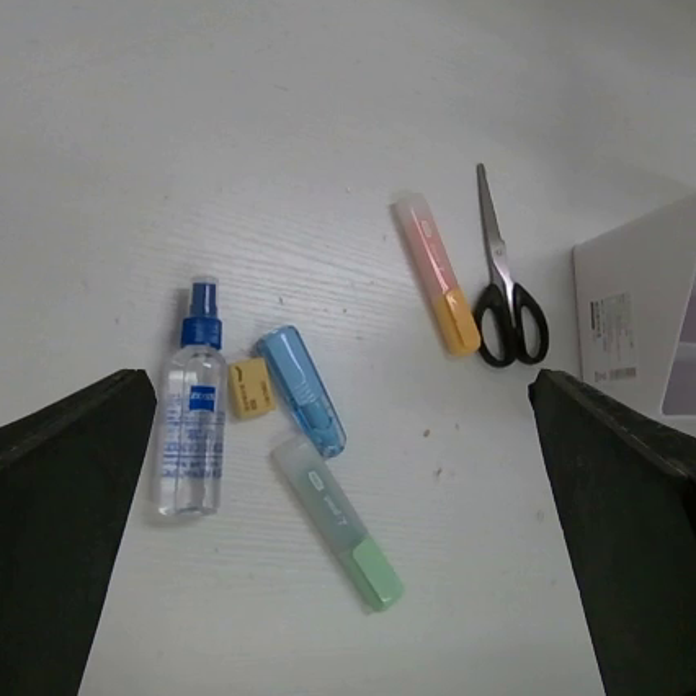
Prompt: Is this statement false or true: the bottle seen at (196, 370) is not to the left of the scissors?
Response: False.

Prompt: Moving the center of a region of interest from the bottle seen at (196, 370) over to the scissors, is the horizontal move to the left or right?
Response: Right.

